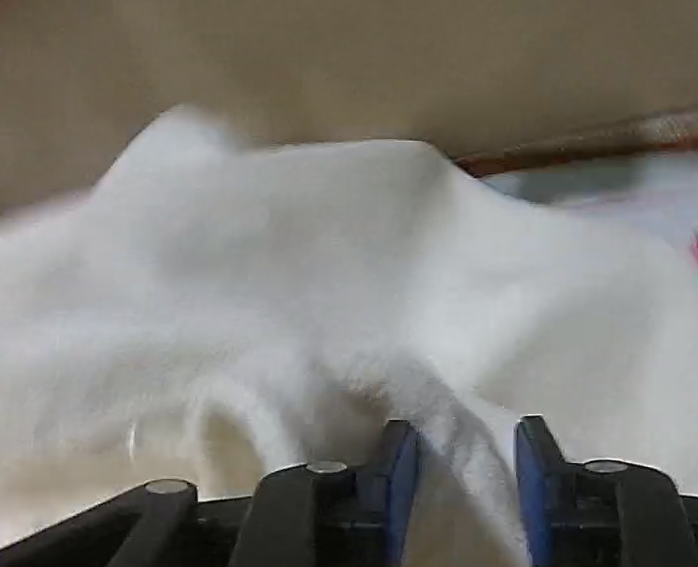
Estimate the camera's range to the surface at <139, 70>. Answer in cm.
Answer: 35.1cm
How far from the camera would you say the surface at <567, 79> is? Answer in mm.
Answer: 317mm
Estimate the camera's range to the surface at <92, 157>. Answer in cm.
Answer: 39.9cm
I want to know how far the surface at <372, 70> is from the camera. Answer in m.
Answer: 0.331m
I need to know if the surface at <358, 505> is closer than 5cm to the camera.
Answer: no
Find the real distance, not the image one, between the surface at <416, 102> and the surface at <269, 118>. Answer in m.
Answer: 0.075m
